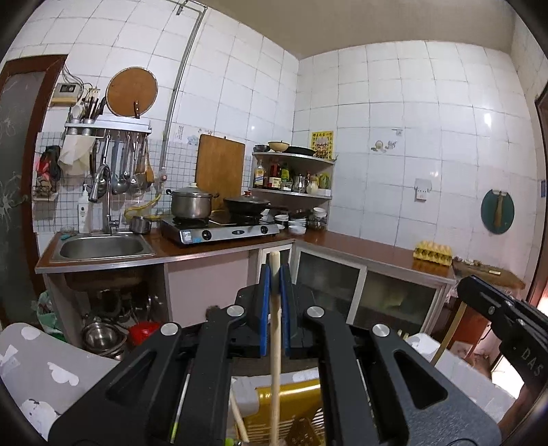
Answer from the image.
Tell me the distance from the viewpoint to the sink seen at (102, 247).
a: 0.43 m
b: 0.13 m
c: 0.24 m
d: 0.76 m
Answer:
d
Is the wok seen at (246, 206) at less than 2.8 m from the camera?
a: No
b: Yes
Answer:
b
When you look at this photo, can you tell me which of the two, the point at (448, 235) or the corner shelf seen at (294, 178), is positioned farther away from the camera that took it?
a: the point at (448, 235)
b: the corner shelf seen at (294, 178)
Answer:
b
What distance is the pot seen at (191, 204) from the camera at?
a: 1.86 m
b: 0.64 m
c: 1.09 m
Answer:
c
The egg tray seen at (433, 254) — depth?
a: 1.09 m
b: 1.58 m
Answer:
a
